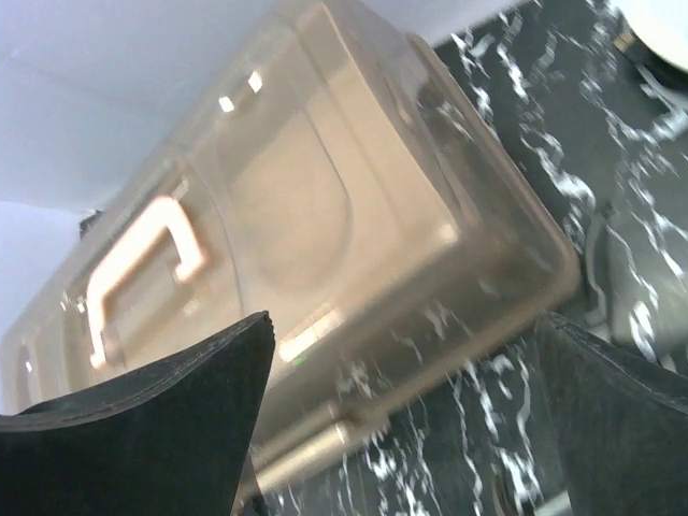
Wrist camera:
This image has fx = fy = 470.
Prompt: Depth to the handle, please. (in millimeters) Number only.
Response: 277

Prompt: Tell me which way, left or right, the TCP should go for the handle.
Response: left

